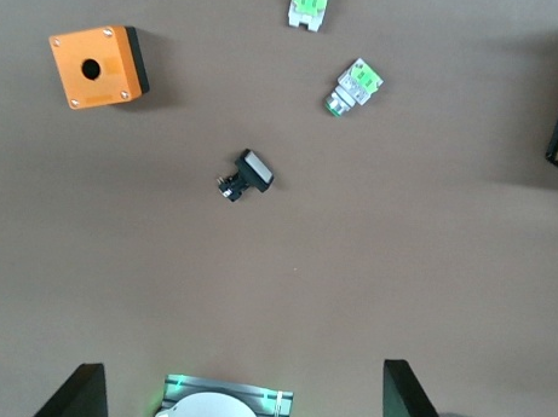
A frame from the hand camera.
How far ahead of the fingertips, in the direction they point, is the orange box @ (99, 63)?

around 34.3 centimeters

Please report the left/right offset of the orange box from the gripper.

17.7 centimeters to the left

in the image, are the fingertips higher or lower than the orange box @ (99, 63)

lower

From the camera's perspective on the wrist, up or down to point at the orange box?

up

